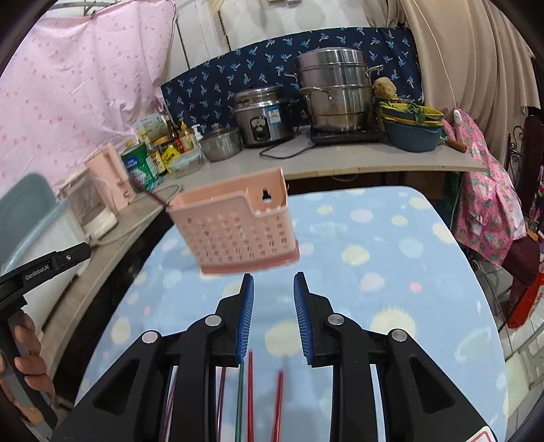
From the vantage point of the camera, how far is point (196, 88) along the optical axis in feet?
3.12

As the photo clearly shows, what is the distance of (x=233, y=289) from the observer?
0.34m

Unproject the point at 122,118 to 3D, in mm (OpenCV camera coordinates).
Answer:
(-780, -569, 764)

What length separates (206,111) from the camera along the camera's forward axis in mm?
1063

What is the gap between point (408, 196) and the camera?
422mm

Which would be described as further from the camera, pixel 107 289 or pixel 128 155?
pixel 128 155

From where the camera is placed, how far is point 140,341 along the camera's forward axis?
58 millimetres

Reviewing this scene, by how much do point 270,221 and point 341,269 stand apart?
13.4cm

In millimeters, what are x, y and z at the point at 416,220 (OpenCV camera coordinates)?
(287, -16, 351)

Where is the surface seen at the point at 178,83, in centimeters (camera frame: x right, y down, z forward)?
(-55.9, -85.8, 93.0)

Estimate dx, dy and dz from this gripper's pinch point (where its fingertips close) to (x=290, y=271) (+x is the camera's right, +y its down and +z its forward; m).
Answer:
(0.026, 0.033, 0.210)

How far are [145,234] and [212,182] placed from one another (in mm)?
290

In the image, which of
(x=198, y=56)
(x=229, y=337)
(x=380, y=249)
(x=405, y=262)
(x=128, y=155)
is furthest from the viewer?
(x=198, y=56)

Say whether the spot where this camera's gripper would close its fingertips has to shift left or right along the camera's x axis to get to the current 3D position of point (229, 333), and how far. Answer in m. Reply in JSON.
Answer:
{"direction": "left", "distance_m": 0.018}

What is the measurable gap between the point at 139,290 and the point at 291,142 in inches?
30.49

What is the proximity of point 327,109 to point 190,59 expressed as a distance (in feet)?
3.19

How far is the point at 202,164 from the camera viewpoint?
33.58 inches

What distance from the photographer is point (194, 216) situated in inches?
11.82

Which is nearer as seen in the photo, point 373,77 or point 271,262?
point 271,262

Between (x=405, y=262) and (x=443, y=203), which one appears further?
(x=443, y=203)

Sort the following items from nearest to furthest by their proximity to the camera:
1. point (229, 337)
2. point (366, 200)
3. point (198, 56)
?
point (229, 337) → point (366, 200) → point (198, 56)

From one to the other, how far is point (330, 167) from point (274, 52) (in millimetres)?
749

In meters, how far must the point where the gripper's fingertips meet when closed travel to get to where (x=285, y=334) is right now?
0.16

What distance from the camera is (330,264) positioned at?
329mm

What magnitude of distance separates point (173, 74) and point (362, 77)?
114.1 cm

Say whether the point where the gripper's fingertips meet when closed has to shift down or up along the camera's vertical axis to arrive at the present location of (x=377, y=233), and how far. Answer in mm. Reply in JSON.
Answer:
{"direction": "up", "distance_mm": 28}

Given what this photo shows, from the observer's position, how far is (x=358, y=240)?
356mm
